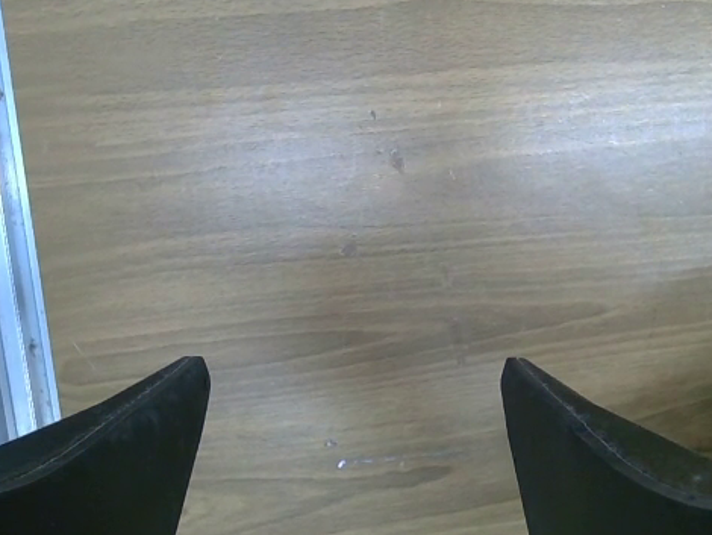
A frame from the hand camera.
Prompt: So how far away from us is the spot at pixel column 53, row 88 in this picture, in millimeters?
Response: 276 mm

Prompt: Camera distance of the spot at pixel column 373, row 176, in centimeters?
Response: 28.7 cm

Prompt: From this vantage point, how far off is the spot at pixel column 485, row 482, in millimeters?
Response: 303 mm

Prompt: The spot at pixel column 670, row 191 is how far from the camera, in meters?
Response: 0.296 m

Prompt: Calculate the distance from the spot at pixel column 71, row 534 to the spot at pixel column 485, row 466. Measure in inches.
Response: 9.9 in

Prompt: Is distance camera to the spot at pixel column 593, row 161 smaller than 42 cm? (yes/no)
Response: Yes

